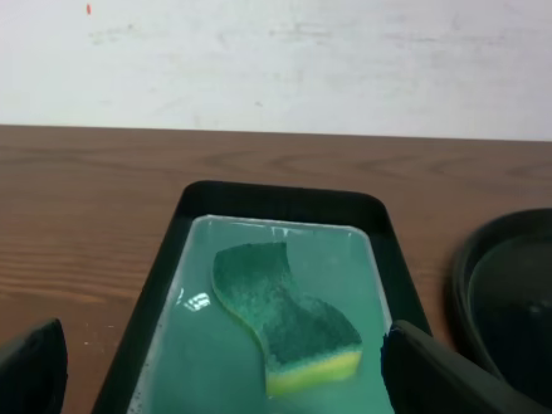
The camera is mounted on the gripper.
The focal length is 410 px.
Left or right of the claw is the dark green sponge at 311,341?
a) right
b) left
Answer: a)
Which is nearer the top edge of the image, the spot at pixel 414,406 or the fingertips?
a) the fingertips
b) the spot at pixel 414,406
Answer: a)
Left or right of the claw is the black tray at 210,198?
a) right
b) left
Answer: b)
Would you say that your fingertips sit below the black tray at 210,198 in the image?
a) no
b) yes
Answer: b)
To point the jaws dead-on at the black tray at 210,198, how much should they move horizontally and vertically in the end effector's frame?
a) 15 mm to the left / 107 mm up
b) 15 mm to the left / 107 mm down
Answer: b)
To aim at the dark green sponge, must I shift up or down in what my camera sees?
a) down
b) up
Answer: a)
